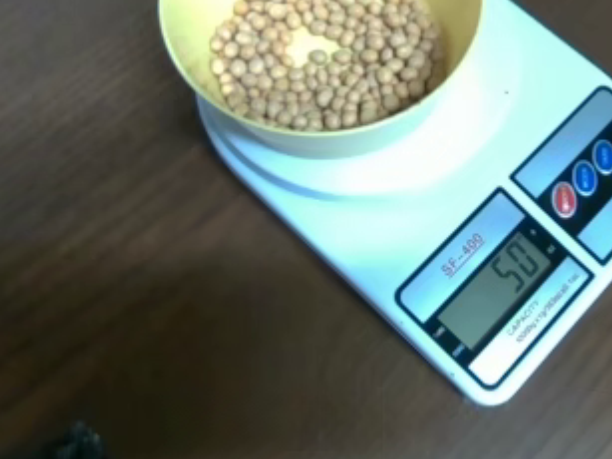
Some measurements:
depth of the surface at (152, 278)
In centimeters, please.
29.3 centimeters.
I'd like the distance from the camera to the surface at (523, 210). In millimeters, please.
266 millimeters.
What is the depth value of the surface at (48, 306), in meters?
0.294 meters.
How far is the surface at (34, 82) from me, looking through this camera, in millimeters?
340 millimeters.
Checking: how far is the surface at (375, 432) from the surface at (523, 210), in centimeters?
11.0 centimeters.
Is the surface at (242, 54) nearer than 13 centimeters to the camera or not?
Nope.
